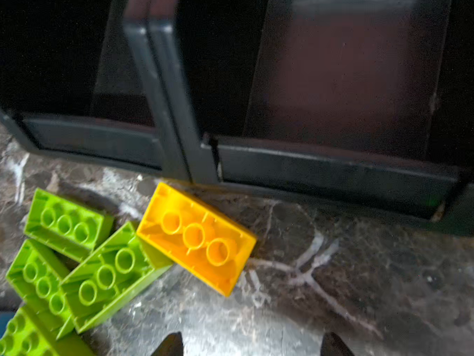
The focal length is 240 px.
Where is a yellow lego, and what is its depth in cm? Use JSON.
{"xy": [208, 244], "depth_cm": 12.6}
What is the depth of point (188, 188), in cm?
15.4
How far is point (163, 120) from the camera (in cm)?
9.6
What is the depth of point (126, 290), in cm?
13.4
